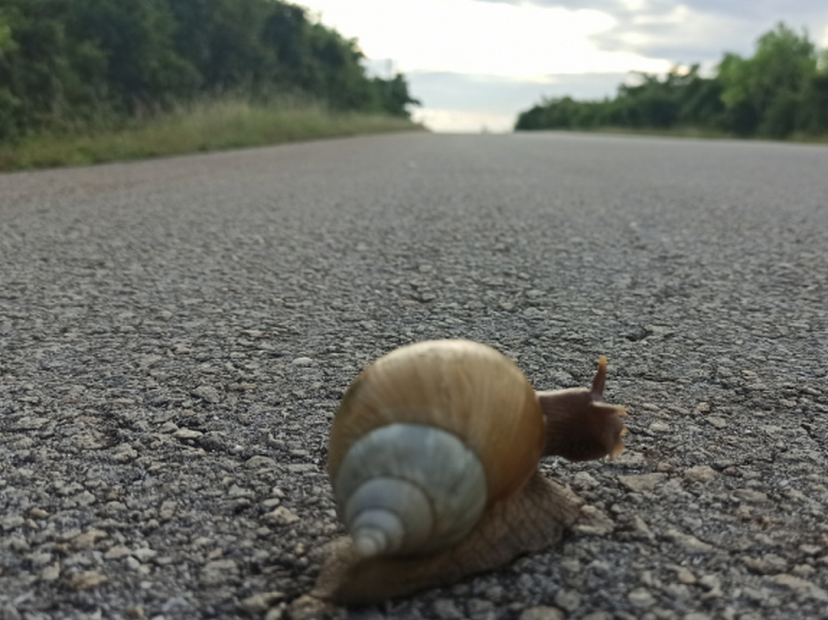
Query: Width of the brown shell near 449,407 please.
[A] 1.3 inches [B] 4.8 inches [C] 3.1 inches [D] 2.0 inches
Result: [D] 2.0 inches
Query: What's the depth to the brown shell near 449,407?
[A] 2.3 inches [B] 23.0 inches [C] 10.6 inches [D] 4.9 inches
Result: [C] 10.6 inches
